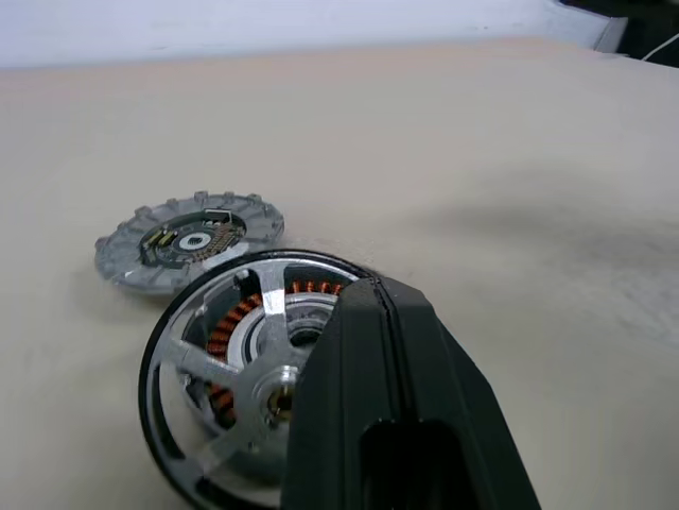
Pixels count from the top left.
> How far from the camera would you say the spoked rotor at (276, 398) is?
1) 7 in
2) 3 in
3) 2 in
4) 4 in
4)
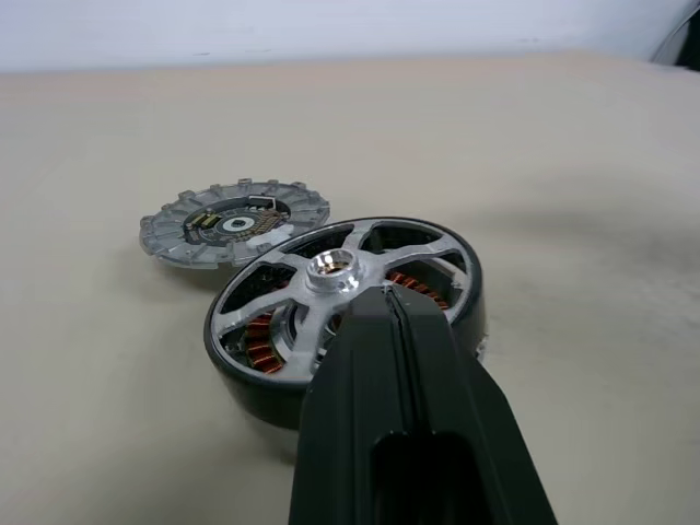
> How far from the camera would you say the surface at (679, 295) is?
1) 6 in
2) 8 in
2)
